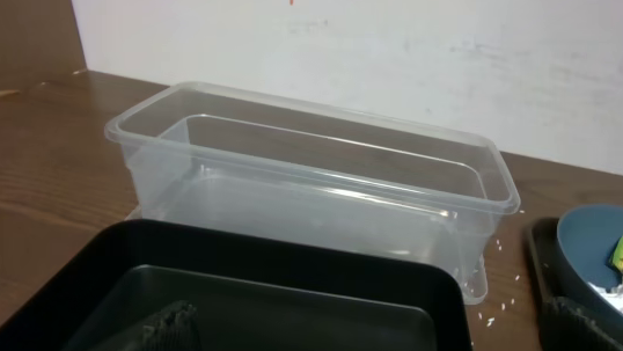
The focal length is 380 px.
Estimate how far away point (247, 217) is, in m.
0.30
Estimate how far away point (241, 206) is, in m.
0.30
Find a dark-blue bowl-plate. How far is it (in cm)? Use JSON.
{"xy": [594, 225], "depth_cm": 40.1}
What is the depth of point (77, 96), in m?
0.55
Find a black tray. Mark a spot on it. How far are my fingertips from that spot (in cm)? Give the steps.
Where the fingertips would meet: pixel (363, 320), depth ≈ 9.5 cm
Black tray: pixel (327, 321), depth ≈ 28.4 cm
Forward = object depth - fingertip depth = 28.4 - 9.5 = 18.9 cm
Right of the fingertips ≈ -3.0 cm
Down from the fingertips ≈ 6.8 cm
Straight-line distance = √(forward² + right² + down²) = √(18.9² + (-3.0)² + 6.8²) = 20.3 cm
